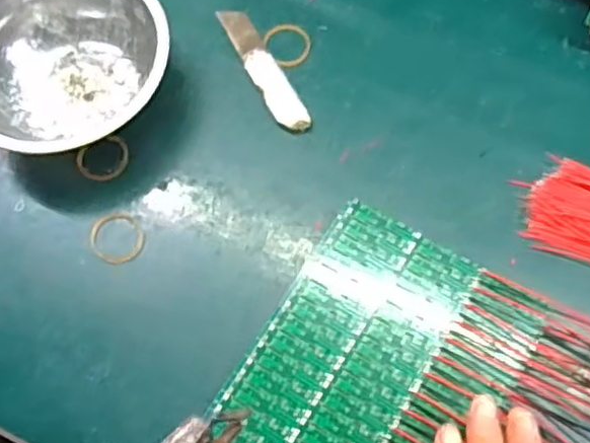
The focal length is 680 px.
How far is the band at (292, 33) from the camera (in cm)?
43.4
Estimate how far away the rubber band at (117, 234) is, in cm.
39.2
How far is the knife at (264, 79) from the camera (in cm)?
42.7
